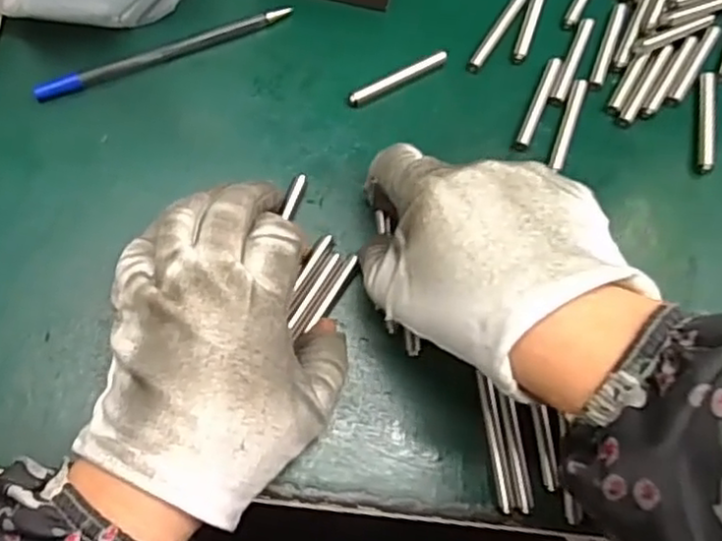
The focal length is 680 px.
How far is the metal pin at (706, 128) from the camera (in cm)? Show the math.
Edge pixels: (708, 71), (704, 173)
Physical size parallel to the image plane ≈ 5.2 cm
Size in pixels = √((708 - 704)² + (173 - 71)²) = 102 px
Distance from the camera = focal length × physical size / size in pixels = 680 × 5.2 / 102 = 34.7 cm
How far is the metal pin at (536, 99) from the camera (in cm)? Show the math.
Edge pixels: (557, 57), (519, 150)
Physical size parallel to the image plane ≈ 5.2 cm
Size in pixels = √((557 - 519)² + (150 - 57)²) = 100 px
Distance from the camera = focal length × physical size / size in pixels = 680 × 5.2 / 100 = 35.4 cm
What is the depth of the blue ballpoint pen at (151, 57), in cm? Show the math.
Edge pixels: (33, 96), (292, 9)
Physical size parallel to the image plane ≈ 14.6 cm
Size in pixels = √((292 - 33)² + (96 - 9)²) = 273 px
Distance from the camera = focal length × physical size / size in pixels = 680 × 14.6 / 273 = 36.4 cm
